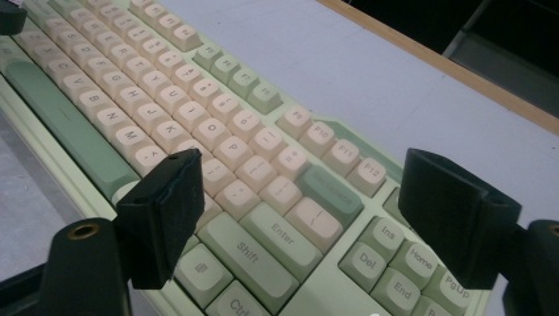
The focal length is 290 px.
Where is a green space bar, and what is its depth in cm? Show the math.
Pixel: (110, 171)
Opposite edges: (55, 137), (81, 115)
Apparent size = sqrt((81 - 55)**2 + (137 - 115)**2) = 34 px
Actual size ~ 1.8 cm
Depth = focal length * actual size / apparent size = 290 * 1.8 / 34 = 15.4 cm
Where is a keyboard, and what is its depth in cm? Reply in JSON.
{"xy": [127, 91], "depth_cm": 17.7}
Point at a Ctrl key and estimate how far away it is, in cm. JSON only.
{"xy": [235, 303], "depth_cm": 11.6}
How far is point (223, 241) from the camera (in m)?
0.131
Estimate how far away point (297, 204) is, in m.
0.151
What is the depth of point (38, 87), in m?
0.168
